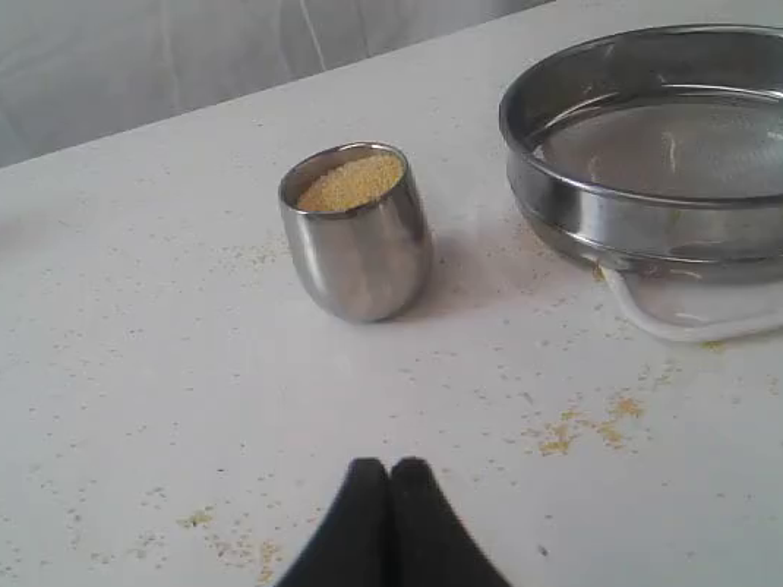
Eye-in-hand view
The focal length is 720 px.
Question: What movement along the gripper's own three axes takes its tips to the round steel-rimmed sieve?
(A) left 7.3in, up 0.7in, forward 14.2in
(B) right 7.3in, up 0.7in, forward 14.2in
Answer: (B) right 7.3in, up 0.7in, forward 14.2in

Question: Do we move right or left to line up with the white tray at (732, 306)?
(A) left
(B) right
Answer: (B) right

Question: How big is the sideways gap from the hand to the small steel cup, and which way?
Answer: Left 0.4in

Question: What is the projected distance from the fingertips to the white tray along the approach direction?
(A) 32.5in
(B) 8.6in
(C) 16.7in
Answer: (B) 8.6in

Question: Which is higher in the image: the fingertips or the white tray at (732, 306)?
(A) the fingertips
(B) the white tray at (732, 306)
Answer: (B) the white tray at (732, 306)

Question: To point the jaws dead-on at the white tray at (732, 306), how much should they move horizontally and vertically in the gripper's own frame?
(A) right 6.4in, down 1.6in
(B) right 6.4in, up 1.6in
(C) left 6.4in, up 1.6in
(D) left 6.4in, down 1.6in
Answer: (A) right 6.4in, down 1.6in

